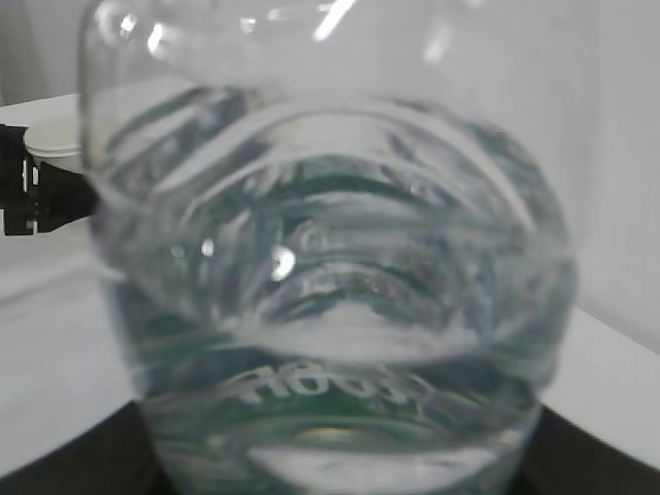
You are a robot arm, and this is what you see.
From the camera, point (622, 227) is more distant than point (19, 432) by 9.3 centimetres.
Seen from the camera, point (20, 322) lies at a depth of 41.7 centimetres.
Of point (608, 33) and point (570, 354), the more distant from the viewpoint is point (570, 354).
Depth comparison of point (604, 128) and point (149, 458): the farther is point (604, 128).
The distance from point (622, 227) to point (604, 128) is 8.9 centimetres.
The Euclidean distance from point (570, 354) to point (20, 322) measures 46.6 centimetres.
